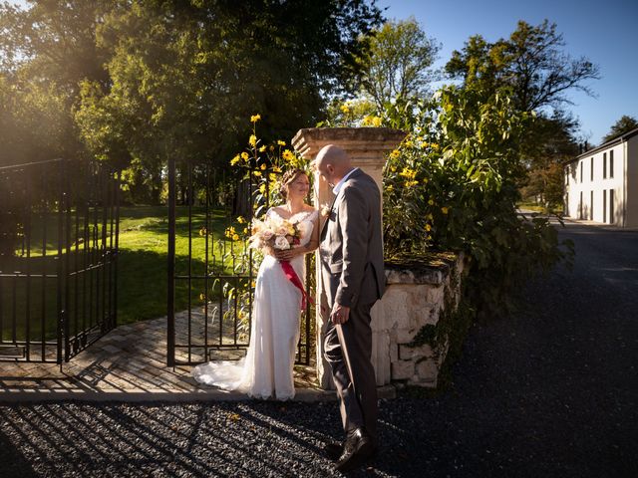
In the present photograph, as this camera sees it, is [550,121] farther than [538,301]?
Yes

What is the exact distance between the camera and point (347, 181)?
3250 mm

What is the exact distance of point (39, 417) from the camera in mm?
3830

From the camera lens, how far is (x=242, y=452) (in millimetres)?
3309

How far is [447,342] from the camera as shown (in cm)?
502

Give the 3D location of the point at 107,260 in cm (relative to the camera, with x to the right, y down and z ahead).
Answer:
(-298, 30, 616)

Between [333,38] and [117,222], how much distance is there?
53.5 feet

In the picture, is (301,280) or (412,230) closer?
(301,280)

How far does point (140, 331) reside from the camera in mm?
6363

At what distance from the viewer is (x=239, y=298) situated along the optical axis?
6.47 meters

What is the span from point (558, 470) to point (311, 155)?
3363mm

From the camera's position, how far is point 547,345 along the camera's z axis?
5.75 meters

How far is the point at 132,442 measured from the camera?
135 inches

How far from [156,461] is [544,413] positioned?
133 inches

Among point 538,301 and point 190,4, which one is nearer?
point 538,301

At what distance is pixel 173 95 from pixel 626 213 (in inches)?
991

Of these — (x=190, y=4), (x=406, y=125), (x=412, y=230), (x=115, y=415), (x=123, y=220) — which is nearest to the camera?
(x=115, y=415)

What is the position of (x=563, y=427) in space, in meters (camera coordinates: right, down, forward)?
(2.11, 1.63, 3.78)

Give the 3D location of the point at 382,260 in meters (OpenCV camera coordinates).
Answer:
(0.48, 0.16, 3.34)

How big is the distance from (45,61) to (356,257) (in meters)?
32.1

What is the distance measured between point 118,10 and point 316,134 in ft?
68.1

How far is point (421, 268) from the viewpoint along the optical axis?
4391mm

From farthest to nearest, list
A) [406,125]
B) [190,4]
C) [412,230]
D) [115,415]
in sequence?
[190,4] → [406,125] → [412,230] → [115,415]
